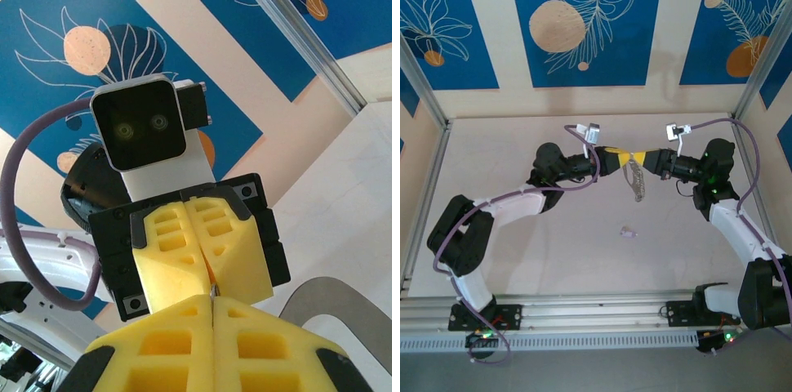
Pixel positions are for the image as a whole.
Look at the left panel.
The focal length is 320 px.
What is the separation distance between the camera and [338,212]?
59.1 centimetres

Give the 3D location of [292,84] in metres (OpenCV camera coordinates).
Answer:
(0.248, -0.286, 0.809)

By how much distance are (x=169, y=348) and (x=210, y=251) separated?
0.145 feet

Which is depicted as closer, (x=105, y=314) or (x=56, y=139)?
(x=56, y=139)

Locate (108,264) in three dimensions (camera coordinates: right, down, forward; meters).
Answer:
(-0.046, 0.036, 0.172)

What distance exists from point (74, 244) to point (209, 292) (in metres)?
0.266

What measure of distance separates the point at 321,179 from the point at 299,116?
210mm

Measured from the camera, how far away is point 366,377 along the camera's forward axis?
13.93 inches

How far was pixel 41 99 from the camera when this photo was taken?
72.8 cm

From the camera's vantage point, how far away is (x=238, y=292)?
0.356 ft

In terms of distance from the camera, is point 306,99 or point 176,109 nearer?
point 176,109

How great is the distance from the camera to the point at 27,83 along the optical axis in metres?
0.717

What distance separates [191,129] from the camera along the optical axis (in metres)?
0.174

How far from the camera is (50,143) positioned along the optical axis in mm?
750

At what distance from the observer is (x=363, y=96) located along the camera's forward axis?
0.815 m

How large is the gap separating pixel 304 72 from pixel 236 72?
18.1 centimetres

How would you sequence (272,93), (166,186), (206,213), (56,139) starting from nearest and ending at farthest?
(206,213) → (166,186) → (56,139) → (272,93)
